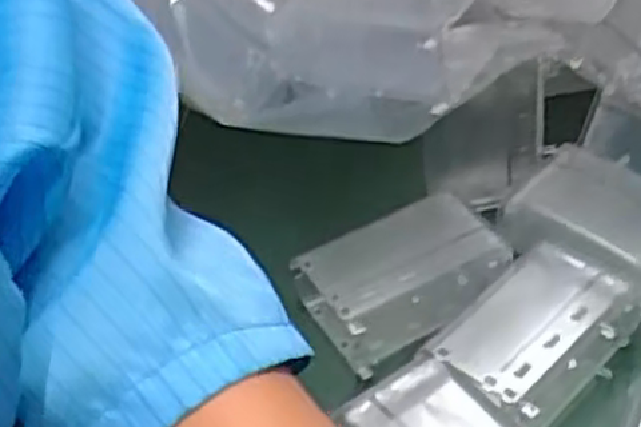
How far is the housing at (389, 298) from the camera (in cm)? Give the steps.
Edges: (318, 327), (479, 215)
Actual span ≈ 5.9 cm
Span in pixels = √((479 − 318)² + (327 − 215)²) = 196 px
Focal length ≈ 980 px
Distance from the camera = focal length × actual span / span in pixels = 980 × 5.9 / 196 = 29.5 cm
